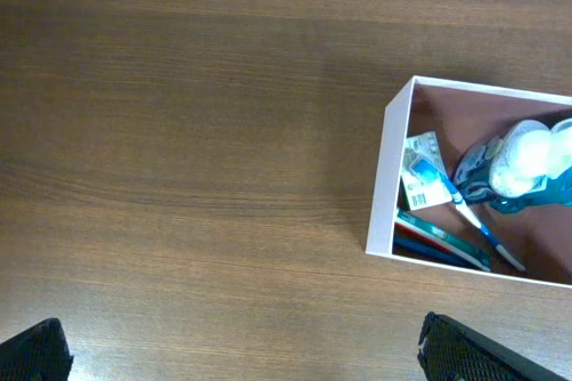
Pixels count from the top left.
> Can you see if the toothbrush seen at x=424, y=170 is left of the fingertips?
no
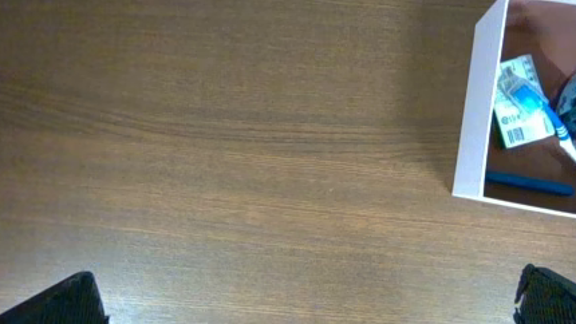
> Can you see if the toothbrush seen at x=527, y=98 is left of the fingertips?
no
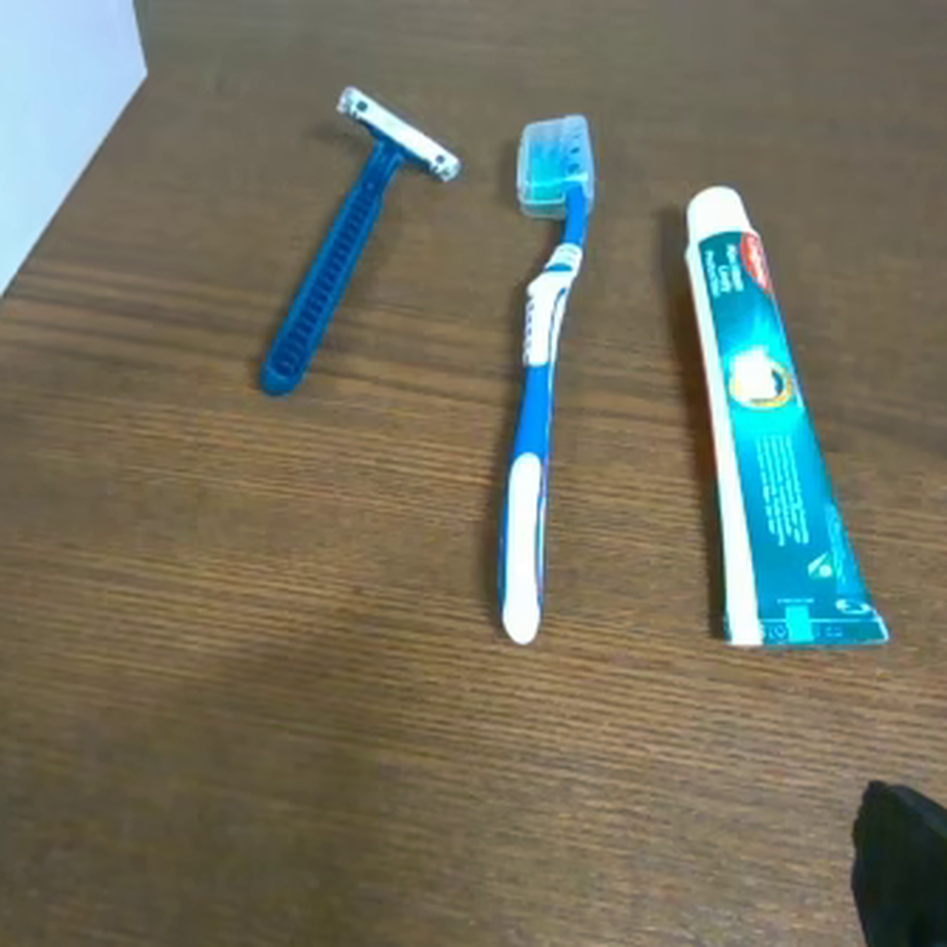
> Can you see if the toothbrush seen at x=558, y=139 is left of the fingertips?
no
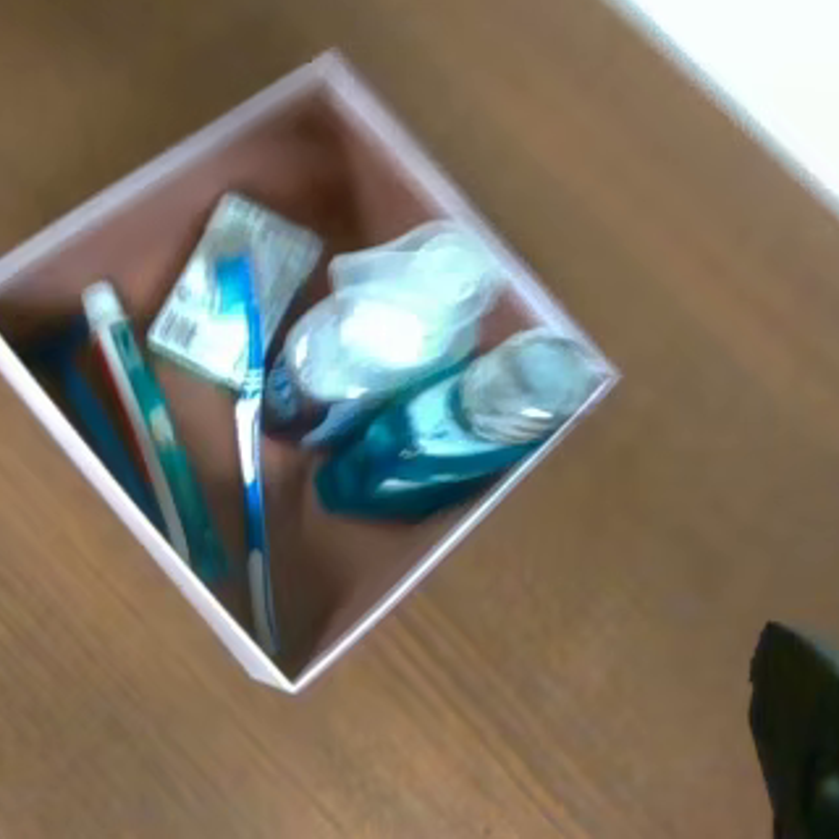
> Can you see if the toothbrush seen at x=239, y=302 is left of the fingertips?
yes
